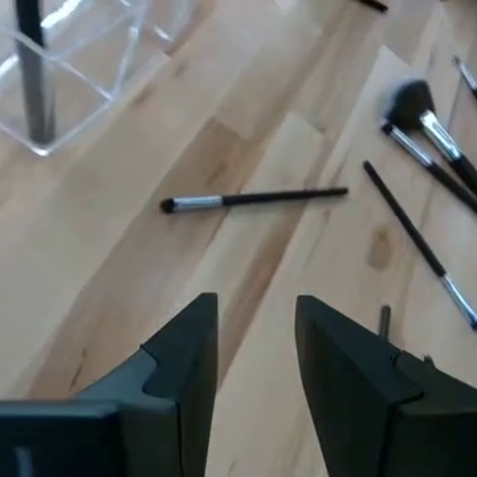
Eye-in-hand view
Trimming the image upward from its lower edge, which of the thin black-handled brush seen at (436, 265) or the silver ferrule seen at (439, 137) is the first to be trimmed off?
the thin black-handled brush
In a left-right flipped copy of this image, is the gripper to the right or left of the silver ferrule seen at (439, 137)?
right
